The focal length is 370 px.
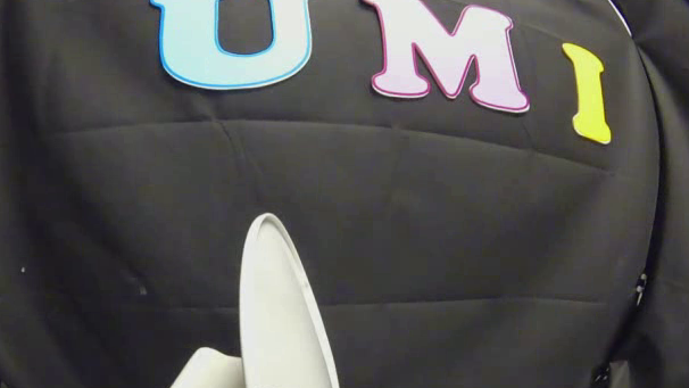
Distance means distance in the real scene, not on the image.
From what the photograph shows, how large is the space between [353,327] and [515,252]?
40.8cm

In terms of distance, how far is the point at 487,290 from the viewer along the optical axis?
752mm

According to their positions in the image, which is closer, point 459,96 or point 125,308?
point 125,308

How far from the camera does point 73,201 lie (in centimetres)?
58.8

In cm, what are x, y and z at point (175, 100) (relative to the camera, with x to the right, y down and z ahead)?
(-29.5, -21.4, 62.6)

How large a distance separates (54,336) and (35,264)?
0.658 ft

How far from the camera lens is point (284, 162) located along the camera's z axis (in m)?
0.668

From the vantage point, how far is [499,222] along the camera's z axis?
0.754 meters

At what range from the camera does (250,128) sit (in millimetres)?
655

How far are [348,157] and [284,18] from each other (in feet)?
1.152

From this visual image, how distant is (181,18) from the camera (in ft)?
2.049

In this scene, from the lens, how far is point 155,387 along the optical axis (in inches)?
24.76

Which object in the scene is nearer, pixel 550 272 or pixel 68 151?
pixel 68 151

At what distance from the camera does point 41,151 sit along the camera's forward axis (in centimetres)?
57.2

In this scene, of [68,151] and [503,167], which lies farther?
[503,167]

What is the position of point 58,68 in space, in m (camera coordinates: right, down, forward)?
(-0.552, -0.352, 0.571)

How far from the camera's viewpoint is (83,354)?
60.1 centimetres

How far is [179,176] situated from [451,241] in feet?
1.781

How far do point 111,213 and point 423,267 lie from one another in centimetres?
61.8

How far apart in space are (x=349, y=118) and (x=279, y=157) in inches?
6.17

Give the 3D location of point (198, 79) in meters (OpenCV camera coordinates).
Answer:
(-0.254, -0.260, 0.635)
